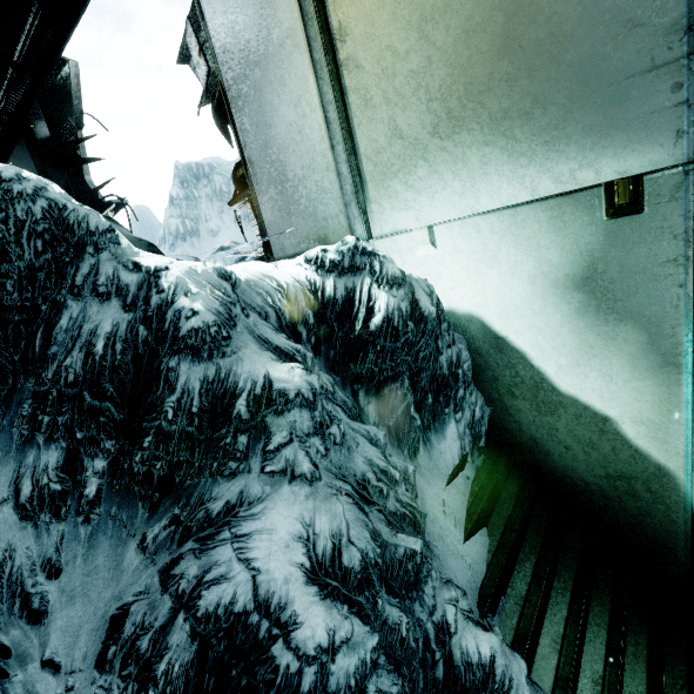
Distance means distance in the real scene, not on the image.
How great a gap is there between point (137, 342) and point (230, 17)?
3488 mm

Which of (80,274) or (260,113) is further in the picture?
(260,113)

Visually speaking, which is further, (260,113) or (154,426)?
(260,113)

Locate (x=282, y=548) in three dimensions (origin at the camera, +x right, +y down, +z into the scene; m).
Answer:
(-0.16, 0.50, 0.93)

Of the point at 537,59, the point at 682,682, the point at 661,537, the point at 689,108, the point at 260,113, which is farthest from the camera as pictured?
the point at 260,113

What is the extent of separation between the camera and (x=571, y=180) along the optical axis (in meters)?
1.85

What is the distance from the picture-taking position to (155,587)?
37.1 inches

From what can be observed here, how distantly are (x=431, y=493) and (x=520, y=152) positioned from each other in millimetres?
1789

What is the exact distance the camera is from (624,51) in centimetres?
159

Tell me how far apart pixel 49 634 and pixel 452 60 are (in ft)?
8.93

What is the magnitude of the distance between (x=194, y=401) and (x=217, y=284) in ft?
1.27

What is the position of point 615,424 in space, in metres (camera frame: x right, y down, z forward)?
(1.50, 0.43, 2.13)

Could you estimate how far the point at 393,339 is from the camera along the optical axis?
1749mm

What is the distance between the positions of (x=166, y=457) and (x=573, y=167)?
2120 millimetres

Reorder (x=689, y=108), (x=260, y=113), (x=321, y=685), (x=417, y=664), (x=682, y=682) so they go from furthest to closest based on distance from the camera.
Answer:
(x=260, y=113), (x=682, y=682), (x=689, y=108), (x=417, y=664), (x=321, y=685)

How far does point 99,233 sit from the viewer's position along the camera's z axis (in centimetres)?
102

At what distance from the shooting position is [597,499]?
92.5 inches

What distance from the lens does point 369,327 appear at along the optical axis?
1679 mm

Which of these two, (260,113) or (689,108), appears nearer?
(689,108)

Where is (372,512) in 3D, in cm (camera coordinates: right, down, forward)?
(8, 55, 125)

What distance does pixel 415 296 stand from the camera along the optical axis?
194cm

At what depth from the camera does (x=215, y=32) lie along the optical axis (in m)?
3.45

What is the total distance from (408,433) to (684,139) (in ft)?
5.65
